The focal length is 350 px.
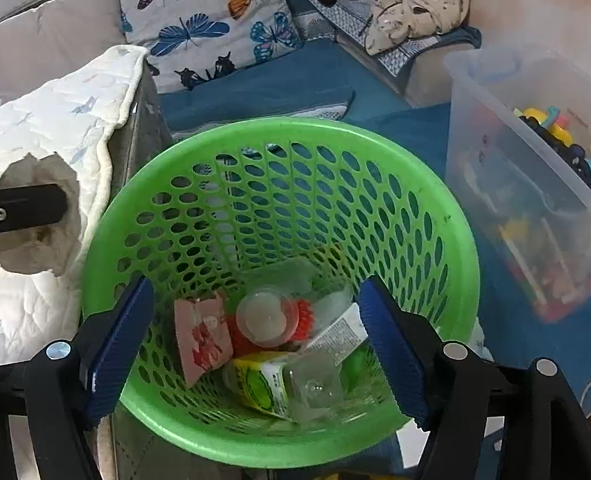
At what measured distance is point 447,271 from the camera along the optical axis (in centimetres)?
22.4

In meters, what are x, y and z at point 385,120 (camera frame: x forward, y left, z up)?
(0.770, -0.218, 0.276)

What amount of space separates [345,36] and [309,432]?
1151 millimetres

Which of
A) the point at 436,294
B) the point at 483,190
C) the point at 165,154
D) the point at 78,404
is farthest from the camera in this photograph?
the point at 483,190

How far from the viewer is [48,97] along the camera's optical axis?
430mm

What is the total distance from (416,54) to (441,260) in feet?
2.165

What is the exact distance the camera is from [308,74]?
958 mm

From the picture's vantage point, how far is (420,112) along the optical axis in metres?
0.774

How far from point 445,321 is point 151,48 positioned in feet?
3.728

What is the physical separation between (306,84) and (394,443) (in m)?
0.888

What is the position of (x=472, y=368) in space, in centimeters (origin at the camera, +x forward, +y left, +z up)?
(7.6, -4.5, -3.4)

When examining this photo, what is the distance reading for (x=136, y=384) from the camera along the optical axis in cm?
17.3

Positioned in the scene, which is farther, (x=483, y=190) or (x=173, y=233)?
(x=483, y=190)

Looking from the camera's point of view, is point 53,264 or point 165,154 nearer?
point 53,264

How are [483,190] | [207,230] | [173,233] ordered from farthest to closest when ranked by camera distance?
[483,190], [207,230], [173,233]

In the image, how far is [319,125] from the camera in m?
0.286

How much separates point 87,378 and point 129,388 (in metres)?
0.118

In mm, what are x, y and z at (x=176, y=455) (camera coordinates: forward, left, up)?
(228, 87, -177)

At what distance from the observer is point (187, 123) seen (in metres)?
0.878

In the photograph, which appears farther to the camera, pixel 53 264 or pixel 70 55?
pixel 70 55

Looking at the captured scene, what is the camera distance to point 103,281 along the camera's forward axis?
0.212 m

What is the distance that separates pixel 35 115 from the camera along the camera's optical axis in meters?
0.399

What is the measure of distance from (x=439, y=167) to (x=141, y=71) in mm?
579
